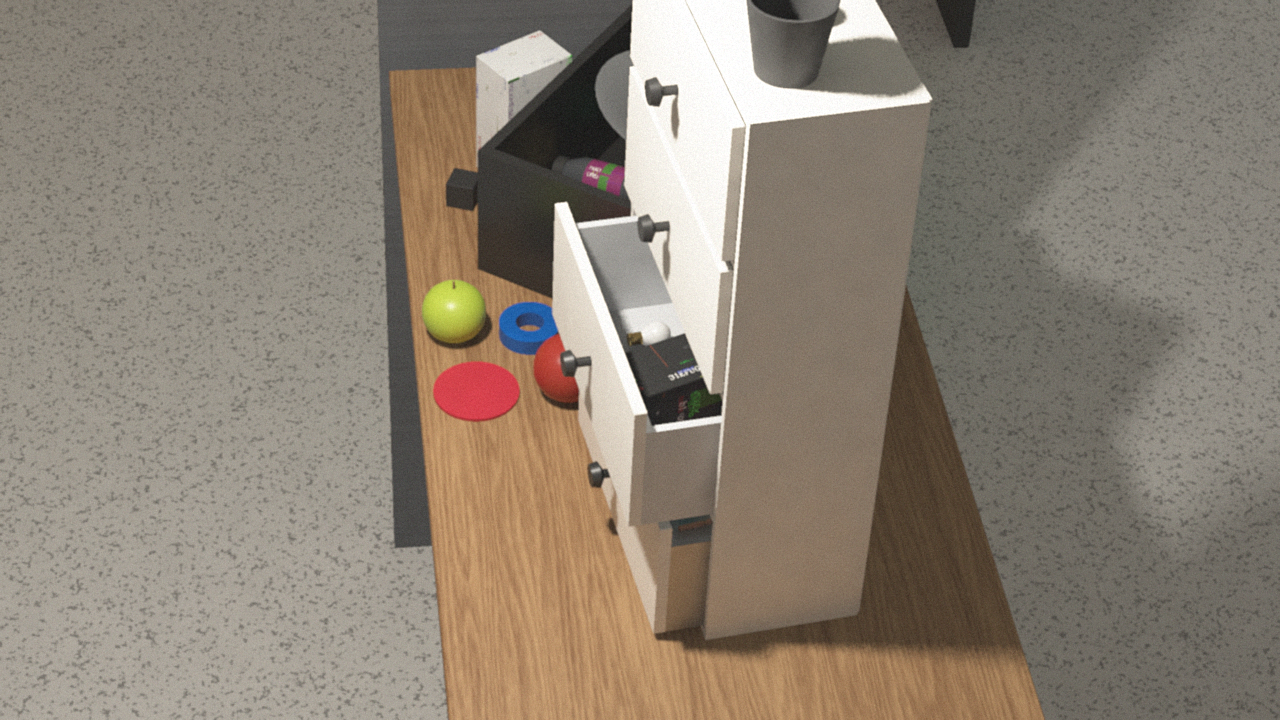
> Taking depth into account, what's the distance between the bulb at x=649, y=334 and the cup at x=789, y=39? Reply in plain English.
I get 0.55m.
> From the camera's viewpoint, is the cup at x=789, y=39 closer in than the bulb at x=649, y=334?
Yes
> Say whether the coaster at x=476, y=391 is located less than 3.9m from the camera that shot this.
Yes
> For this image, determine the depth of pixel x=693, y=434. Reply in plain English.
Estimated at 2.37m.
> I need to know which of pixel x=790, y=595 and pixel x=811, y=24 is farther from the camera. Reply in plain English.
That's pixel x=790, y=595.
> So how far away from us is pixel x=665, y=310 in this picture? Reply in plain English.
Around 2.67m.
